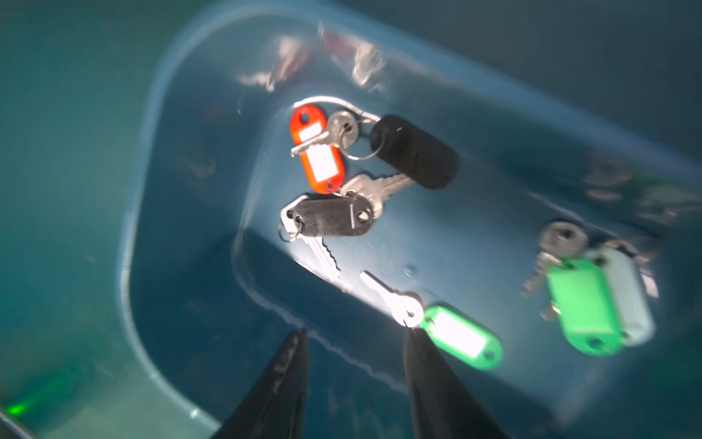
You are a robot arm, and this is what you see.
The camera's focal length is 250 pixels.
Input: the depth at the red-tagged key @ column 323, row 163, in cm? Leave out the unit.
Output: 14.0
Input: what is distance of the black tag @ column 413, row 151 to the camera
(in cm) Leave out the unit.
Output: 13.1
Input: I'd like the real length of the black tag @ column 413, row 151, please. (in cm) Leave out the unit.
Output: 5.0
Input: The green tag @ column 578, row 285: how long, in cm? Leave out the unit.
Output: 5.0
